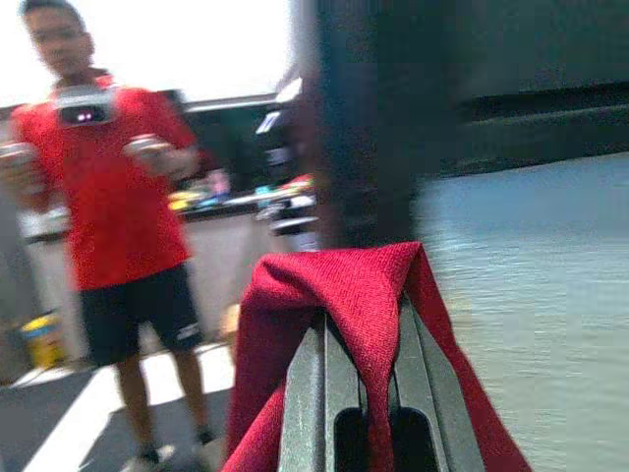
Give an estimate of the distance between the surface at (127,372) and the surface at (255,349).
A: 0.906 meters
B: 1.308 meters
C: 2.731 meters
D: 1.890 meters
B
What distance separates the surface at (255,349) from the camera?
A: 0.219 meters
B: 0.107 meters
C: 0.026 meters
D: 0.052 meters
B
What's the distance from my viewpoint to the surface at (333,299)?
A: 0.043 meters
B: 0.083 meters
C: 0.161 meters
B
